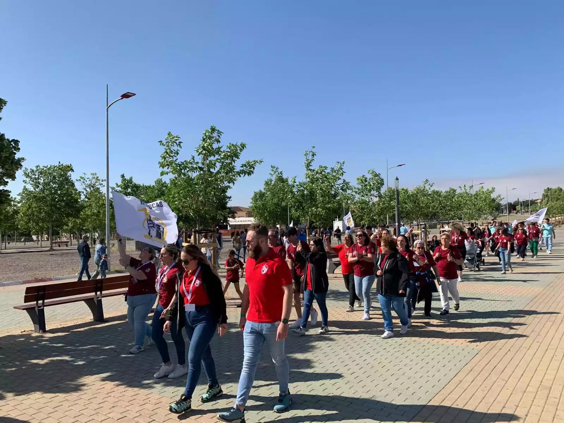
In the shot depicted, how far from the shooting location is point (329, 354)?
19.9 ft

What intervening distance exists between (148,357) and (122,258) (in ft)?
4.82

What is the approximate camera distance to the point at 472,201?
47.0 meters

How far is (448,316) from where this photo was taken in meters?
8.43

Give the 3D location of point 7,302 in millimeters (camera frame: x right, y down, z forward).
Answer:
(-7301, 2430, 11227)

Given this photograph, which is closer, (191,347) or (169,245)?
(191,347)

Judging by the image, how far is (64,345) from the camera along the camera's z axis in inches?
268

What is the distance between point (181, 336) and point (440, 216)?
48.3 meters

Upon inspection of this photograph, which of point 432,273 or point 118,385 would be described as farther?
point 432,273

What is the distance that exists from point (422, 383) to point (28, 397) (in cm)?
444

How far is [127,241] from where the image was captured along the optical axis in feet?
123

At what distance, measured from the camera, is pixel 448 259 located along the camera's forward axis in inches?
332

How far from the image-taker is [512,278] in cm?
1373

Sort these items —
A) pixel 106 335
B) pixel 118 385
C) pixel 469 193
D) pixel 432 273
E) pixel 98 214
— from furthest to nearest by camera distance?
1. pixel 469 193
2. pixel 98 214
3. pixel 432 273
4. pixel 106 335
5. pixel 118 385

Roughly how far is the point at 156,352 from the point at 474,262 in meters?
13.5

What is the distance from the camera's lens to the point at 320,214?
77.0 feet

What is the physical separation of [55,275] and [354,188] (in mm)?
22087

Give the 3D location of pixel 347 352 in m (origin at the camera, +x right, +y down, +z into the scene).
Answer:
(0.95, 2.05, 6.12)

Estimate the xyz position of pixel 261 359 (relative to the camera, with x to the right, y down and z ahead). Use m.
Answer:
(-0.28, 2.05, 5.86)

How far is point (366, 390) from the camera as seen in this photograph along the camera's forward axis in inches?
186

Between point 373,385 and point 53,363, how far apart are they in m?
4.36

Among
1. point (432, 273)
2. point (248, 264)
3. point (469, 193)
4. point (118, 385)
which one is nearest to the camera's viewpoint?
point (248, 264)

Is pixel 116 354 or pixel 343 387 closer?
pixel 343 387
